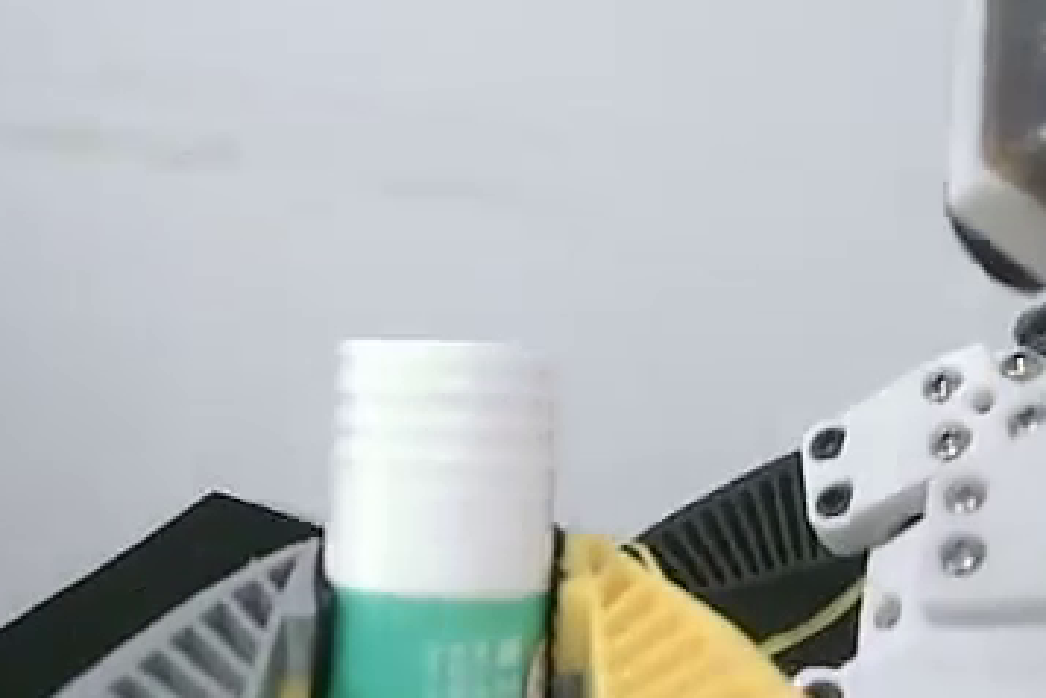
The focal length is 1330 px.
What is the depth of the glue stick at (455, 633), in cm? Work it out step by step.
Real span ≈ 1.8 cm
Edge pixels: (331, 628), (542, 637)
Apparent span = sqrt((542 - 331)^2 + (637 - 628)^2) = 211 px
Depth = focal length * real span / apparent span = 1330 * 1.8 / 211 = 11.3 cm
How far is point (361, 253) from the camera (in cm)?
89.6
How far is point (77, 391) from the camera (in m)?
1.038
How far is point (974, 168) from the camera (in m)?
0.105
